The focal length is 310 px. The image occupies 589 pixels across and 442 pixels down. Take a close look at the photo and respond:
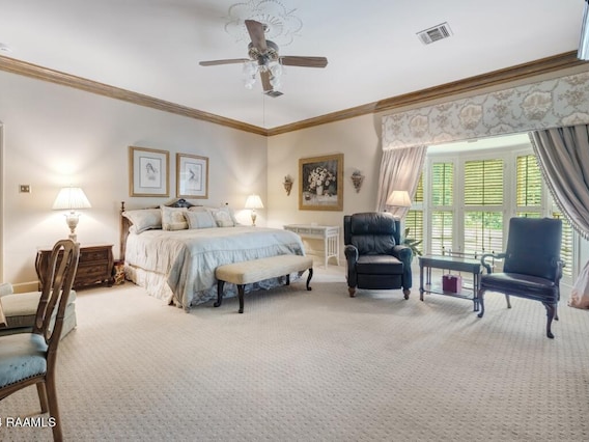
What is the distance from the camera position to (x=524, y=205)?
15.1 feet

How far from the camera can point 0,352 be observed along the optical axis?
4.82 feet

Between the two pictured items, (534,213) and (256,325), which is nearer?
(256,325)

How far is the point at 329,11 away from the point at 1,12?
3.13 m

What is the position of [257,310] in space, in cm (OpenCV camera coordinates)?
(-42, 103, 353)

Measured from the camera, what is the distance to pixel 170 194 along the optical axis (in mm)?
5648

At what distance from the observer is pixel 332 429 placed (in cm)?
166

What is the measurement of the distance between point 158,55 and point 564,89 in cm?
487

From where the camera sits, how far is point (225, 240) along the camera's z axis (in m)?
3.92

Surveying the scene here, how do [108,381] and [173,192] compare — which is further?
[173,192]

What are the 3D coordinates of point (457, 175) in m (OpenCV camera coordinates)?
(2.81, -0.78, 5.32)

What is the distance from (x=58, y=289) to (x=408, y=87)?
4.95 m

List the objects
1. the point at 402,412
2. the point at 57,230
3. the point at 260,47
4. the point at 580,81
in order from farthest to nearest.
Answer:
1. the point at 57,230
2. the point at 580,81
3. the point at 260,47
4. the point at 402,412

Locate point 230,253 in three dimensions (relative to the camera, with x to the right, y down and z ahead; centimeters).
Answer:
(-81, 41, 390)

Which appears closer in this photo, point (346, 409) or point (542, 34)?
point (346, 409)

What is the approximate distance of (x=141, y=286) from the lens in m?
4.49

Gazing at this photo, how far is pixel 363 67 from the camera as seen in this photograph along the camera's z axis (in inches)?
160

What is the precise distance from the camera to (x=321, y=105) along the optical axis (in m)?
5.54

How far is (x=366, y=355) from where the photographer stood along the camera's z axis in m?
2.47

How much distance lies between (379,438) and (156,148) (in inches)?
209

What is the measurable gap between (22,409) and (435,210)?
563cm

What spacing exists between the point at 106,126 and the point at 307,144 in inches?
143

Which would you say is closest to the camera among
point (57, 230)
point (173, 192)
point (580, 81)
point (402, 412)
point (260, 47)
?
point (402, 412)
